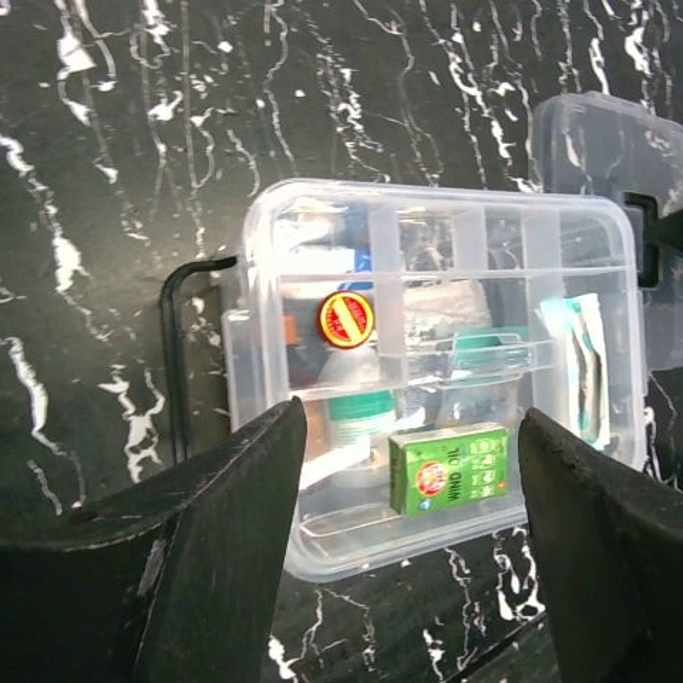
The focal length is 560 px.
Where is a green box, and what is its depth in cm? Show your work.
Position in the image: (456, 466)
Opposite edges: (390, 476), (507, 462)
Size in the image = √((507 - 390)² + (476 - 462)²) = 118 px
Real size ≈ 5.7 cm
Distance = focal length × real size / size in the image = 560 × 5.7 / 118 = 27.1 cm
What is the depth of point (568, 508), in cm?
9.7
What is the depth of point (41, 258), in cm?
28.3
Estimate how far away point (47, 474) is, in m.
0.284
